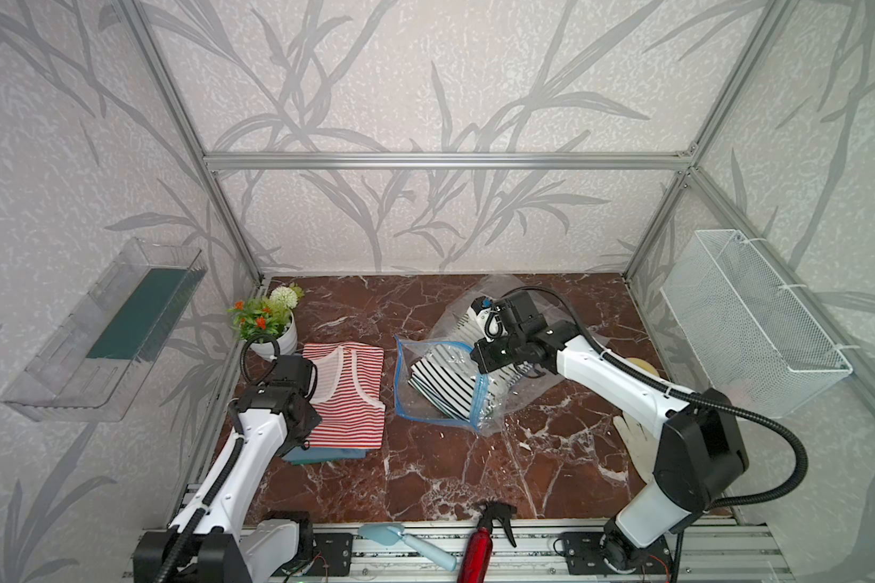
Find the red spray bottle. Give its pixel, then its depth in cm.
(477, 542), 73.9 cm
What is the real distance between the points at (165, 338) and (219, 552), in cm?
42.8
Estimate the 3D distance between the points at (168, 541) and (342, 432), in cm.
48.7
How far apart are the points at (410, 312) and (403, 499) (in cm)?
50.9
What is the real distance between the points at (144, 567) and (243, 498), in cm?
10.5
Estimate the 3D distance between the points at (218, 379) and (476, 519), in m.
0.753
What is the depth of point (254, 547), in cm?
53.2
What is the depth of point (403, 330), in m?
1.099
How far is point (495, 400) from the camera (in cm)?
94.7
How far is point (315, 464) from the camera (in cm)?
86.8
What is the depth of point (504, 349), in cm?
73.7
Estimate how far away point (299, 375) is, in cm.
68.0
